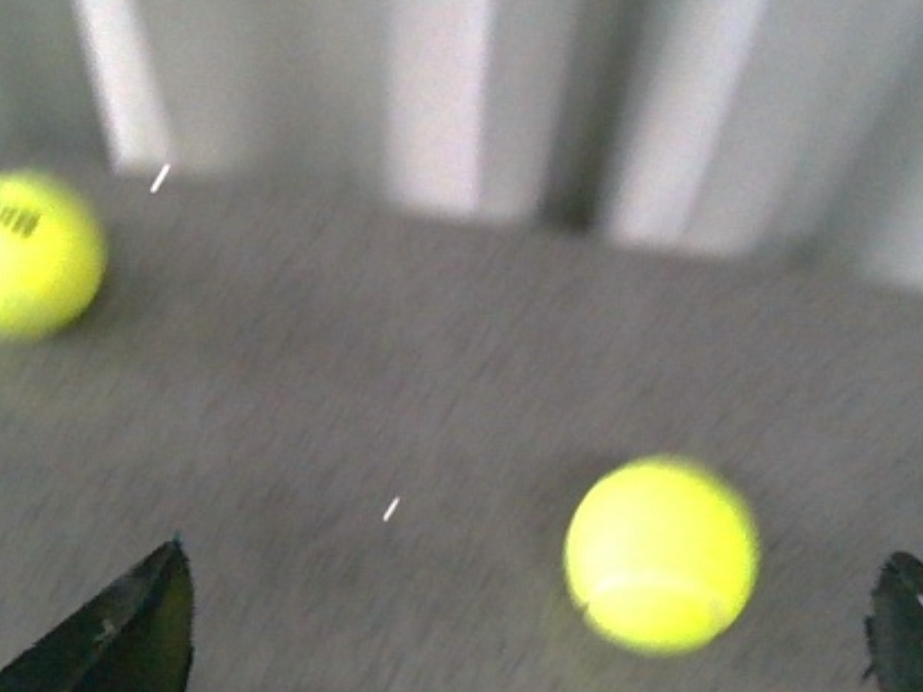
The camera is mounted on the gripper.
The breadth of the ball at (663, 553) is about 6.5 centimeters.
